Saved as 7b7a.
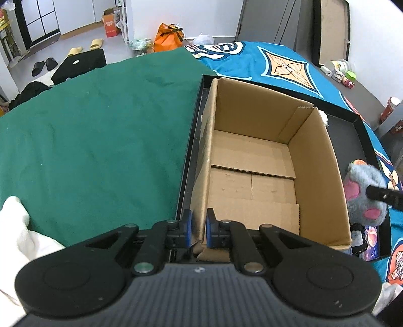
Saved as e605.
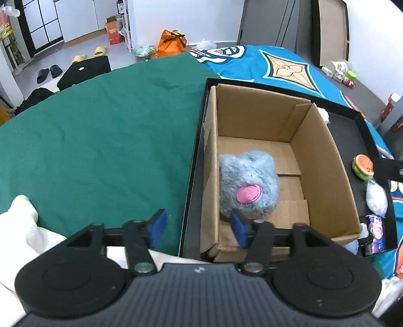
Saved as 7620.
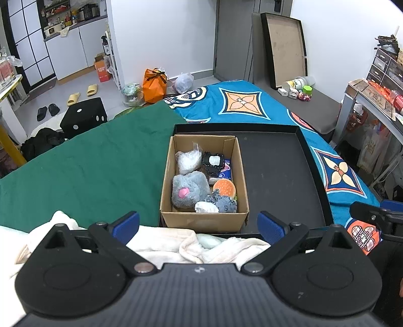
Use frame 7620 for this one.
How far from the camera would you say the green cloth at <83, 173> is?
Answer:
18.5 inches
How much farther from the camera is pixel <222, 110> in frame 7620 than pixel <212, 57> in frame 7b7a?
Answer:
8.6 inches
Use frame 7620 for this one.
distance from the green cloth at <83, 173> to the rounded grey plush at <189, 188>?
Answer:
13.5 inches
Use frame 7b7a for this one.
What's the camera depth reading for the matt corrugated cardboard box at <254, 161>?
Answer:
9.8 inches
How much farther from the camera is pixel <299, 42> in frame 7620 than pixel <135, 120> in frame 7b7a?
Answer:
19.0 inches
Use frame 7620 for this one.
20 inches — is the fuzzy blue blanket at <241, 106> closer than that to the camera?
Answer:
No
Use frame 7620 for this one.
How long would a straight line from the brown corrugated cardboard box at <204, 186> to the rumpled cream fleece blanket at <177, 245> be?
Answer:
5.1 inches
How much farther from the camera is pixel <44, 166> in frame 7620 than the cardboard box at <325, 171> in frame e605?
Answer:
11.5 inches
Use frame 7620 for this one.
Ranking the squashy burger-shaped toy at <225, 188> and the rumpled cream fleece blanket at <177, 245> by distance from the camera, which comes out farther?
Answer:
The squashy burger-shaped toy
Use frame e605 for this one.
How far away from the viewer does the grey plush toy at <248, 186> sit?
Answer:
6.4 inches
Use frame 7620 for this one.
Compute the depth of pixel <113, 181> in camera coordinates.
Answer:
18.0 inches
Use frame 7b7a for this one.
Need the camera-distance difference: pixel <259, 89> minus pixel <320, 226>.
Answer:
1.4 inches
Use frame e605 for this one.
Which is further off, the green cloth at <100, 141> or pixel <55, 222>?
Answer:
The green cloth at <100, 141>
